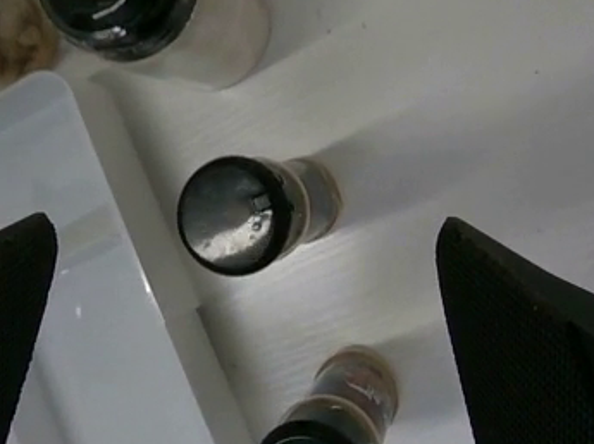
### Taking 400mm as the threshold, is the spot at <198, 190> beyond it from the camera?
no

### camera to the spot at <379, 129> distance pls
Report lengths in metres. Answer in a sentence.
The range from the camera to the spot at <379, 129> is 0.317m.

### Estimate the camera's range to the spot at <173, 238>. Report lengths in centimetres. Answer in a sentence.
The spot at <173, 238> is at a depth of 34.4cm.

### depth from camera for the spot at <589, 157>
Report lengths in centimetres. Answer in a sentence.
In camera coordinates, the spot at <589, 157> has a depth of 29.6cm.

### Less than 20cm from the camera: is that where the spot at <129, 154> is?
no

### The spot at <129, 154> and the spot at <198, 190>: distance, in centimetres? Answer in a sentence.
The estimated distance from the spot at <198, 190> to the spot at <129, 154> is 12.2cm.

